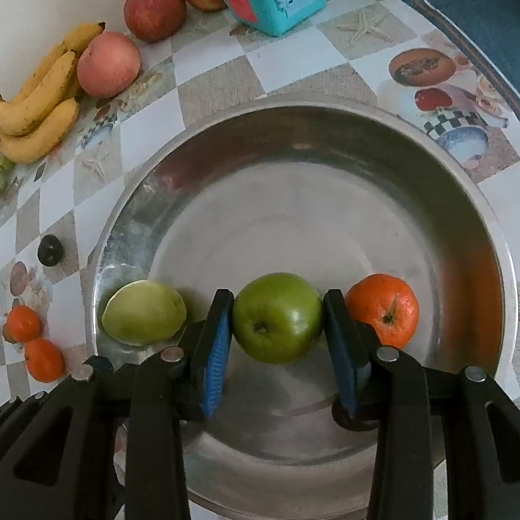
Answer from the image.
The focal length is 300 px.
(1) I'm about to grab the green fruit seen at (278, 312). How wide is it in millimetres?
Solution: approx. 33 mm
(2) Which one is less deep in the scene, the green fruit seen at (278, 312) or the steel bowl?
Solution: the green fruit
